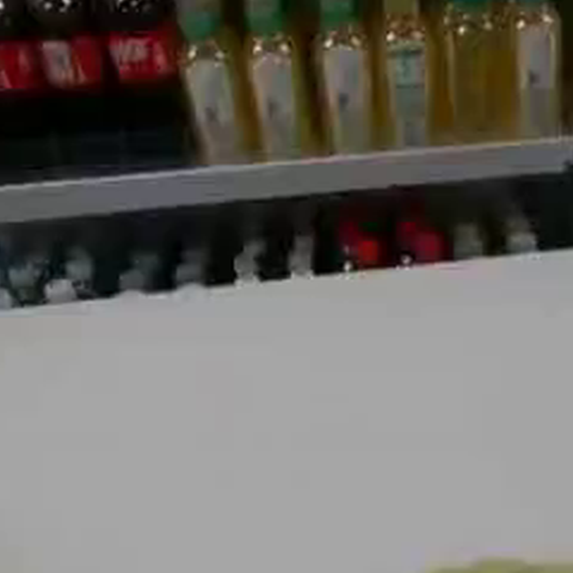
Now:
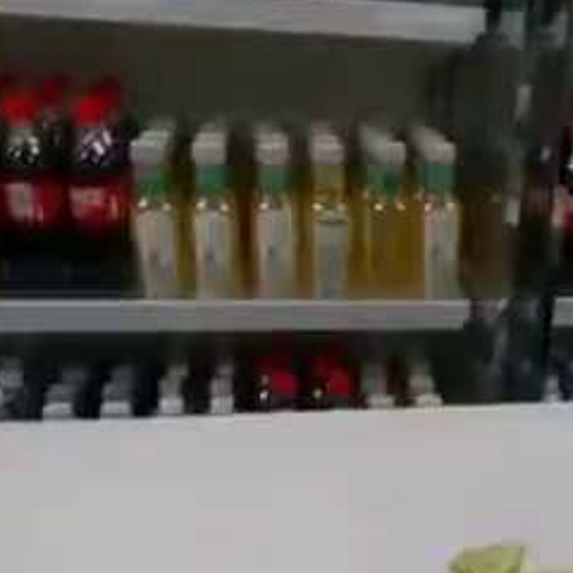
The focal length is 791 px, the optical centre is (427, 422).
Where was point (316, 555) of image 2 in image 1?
[402, 456]
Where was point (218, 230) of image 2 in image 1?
[279, 77]
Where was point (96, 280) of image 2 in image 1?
[153, 149]
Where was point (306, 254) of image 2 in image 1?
[382, 96]
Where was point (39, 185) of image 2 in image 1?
[75, 41]
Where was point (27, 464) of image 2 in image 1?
[50, 357]
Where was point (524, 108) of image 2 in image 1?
out of view
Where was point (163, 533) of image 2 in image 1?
[206, 436]
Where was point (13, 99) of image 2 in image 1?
out of view
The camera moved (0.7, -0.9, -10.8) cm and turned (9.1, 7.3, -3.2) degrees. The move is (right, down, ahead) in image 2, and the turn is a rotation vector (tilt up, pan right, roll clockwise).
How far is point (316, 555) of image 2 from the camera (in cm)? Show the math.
In image 1: (402, 456)
Lens distortion: small
Without the rotation = (402, 456) rotated by (-9.1, -7.3, 3.2) degrees = (293, 581)
Disparity in y = 581 - 555 = 26 px
Pixels from centre = 581 - 422 = 159 px
Depth = (focal length * move down - pixels from centre * move ahead) / disparity = (791 * (-0.9) - 159 * (-10.8)) / 26 = (-711.9 - (-1717.2)) / 26 = 1005.3 / 26 = 38.7 cm
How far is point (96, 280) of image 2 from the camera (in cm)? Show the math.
In image 1: (153, 149)
Lens distortion: small
Without the rotation = (153, 149) rotated by (-9.1, -7.3, 3.2) degrees = (62, 256)
Disparity in x = 62 - 96 = -34 px
Pixels from centre = 62 - 427 = -365 px
Depth = (focal length * move right - pixels from centre * move ahead) / disparity = (791 * 0.7 - (-365) * (-10.8)) / (-34) = (553.7 - 3942) / (-34) = -3388.3 / (-34) = 99.7 cm
